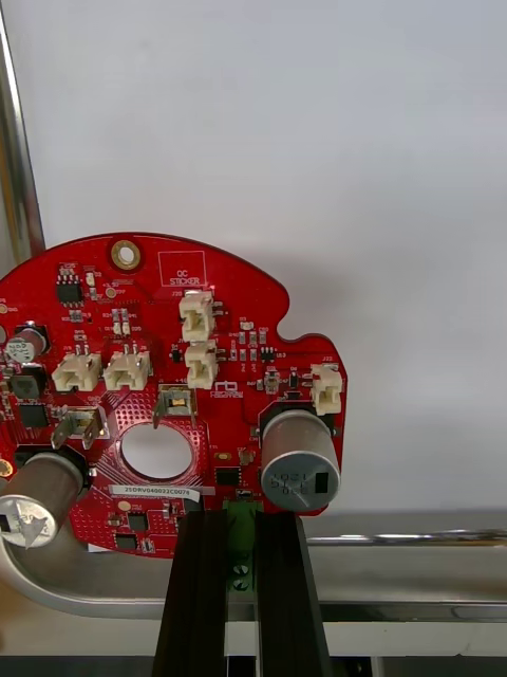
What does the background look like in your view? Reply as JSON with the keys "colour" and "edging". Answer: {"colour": "pale grey", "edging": "shiny metal"}
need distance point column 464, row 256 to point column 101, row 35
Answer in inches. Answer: ~4.8 inches
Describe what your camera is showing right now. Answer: A red circuit board with white connectors and two large cylindrical capacitors is at the tips of my black gripper fingers, in front of a plain pale grey surface with shiny metal edging.
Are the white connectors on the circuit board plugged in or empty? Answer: Empty, with no cables plugged in
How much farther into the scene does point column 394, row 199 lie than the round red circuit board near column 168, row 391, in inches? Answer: ~1.2 inches
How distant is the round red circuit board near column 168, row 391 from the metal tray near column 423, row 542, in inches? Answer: ~5.6 inches
